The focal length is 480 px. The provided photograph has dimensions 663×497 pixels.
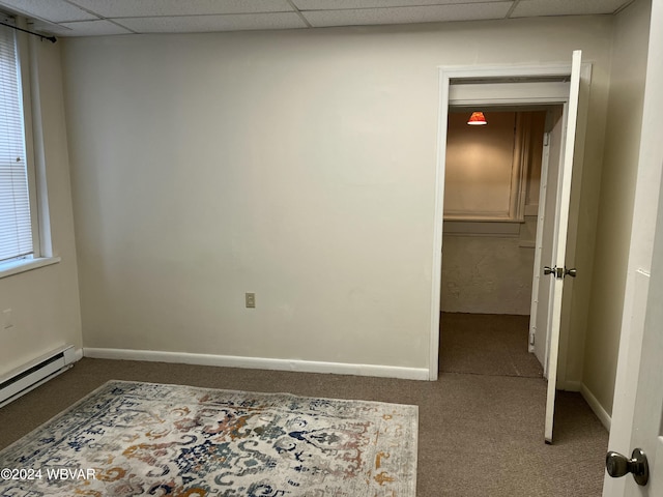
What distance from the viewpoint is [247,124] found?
3453mm

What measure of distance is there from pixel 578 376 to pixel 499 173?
7.97ft

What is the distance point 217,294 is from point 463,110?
2.27m

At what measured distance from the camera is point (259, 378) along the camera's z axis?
11.6 feet

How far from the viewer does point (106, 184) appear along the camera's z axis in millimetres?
3691

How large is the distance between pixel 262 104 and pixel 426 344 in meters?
2.07

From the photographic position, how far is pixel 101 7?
113 inches

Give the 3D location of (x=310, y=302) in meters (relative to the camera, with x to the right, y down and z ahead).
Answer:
(-0.16, 0.40, 3.59)

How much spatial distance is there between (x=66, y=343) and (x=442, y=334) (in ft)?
10.4

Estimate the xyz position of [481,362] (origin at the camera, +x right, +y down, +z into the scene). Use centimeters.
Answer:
(117, 90, 380)

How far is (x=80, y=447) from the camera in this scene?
2.60 meters

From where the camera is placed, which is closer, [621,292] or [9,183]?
[621,292]

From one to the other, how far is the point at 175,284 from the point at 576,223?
2898 mm

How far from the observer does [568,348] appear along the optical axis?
130 inches

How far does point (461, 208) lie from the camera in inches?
206

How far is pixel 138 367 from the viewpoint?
3.74 metres

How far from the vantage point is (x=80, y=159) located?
12.1ft

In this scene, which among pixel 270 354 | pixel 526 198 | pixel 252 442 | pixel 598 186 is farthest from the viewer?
pixel 526 198

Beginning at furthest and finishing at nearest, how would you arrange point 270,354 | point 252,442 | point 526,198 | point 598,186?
point 526,198
point 270,354
point 598,186
point 252,442

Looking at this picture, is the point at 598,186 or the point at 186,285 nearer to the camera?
the point at 598,186

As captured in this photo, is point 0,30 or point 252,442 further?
point 0,30

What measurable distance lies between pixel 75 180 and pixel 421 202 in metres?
2.62

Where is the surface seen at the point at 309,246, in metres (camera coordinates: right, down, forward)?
(-0.16, -0.01, 3.53)
